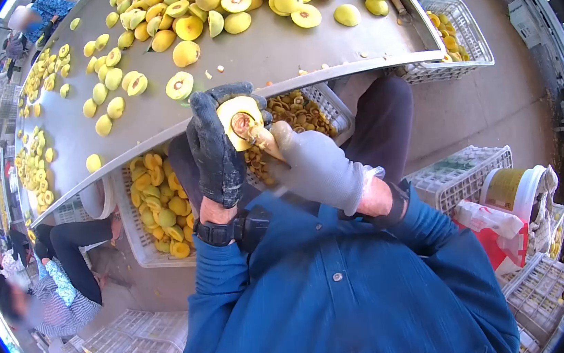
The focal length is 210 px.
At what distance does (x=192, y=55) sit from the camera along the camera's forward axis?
396 mm

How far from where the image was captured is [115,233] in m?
0.83

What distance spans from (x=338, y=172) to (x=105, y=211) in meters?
0.90

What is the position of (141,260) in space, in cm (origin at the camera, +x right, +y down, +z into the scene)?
(-53.4, 32.4, 63.0)

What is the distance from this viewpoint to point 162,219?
2.048ft

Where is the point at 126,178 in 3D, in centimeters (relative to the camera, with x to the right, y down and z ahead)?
(-61.2, 1.1, 67.0)

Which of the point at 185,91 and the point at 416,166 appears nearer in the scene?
the point at 185,91

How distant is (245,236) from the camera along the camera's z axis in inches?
11.08

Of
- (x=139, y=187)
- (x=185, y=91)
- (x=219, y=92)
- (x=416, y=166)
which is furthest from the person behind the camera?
(x=416, y=166)

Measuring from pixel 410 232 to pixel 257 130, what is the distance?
0.23m

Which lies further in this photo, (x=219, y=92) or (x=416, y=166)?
(x=416, y=166)

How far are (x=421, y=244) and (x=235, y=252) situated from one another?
0.27m

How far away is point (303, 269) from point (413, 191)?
0.18 metres

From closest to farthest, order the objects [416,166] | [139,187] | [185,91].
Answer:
[185,91] < [139,187] < [416,166]

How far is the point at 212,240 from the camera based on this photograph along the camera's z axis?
25.5 centimetres

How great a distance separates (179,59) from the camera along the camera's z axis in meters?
0.39

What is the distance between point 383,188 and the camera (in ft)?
0.78

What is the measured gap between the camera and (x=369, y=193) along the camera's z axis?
227mm

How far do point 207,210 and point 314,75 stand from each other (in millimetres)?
296

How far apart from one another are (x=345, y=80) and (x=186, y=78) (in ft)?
1.32

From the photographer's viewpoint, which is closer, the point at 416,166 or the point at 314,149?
the point at 314,149

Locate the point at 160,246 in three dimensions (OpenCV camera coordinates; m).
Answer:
(-0.490, 0.285, 0.718)

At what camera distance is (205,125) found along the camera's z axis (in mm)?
195
